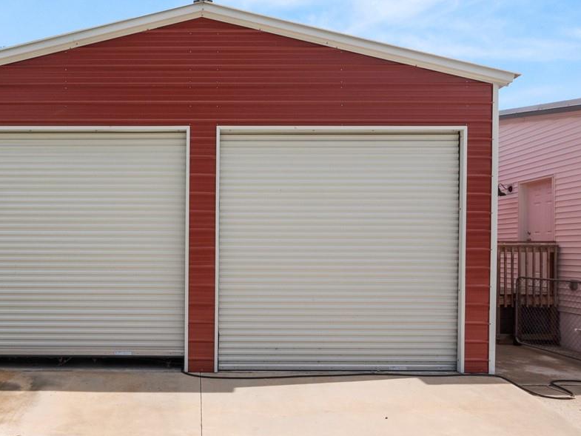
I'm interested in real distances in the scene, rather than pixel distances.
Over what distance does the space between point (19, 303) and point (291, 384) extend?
346 centimetres

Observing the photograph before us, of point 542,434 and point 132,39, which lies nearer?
point 542,434

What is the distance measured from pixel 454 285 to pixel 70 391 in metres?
4.77

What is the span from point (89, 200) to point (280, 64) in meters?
2.88

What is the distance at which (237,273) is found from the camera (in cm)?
653

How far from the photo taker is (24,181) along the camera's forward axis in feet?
20.2

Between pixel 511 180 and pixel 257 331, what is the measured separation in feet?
23.2

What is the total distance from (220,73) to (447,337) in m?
4.31

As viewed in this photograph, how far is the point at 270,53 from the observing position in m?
6.69

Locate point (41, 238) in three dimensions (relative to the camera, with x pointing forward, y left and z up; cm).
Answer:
(615, 310, -25)

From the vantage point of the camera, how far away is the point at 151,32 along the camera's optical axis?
6451mm

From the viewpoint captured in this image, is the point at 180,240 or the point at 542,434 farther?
the point at 180,240

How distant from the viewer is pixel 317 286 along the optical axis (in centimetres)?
669

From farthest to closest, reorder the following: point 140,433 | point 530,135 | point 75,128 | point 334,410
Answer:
point 530,135 > point 75,128 > point 334,410 > point 140,433

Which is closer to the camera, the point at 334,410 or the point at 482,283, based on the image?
the point at 334,410

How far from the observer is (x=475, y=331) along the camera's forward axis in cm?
694

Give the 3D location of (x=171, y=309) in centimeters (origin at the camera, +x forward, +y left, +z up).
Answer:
(637, 150, -113)

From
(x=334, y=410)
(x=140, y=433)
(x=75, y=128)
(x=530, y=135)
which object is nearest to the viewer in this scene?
(x=140, y=433)

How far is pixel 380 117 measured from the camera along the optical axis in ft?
22.5

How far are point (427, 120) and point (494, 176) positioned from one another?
1081mm

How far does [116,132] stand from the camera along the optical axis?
20.9 feet

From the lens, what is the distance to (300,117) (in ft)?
22.0

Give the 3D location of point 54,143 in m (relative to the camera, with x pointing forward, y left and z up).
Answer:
(6.25, 2.95, 0.94)
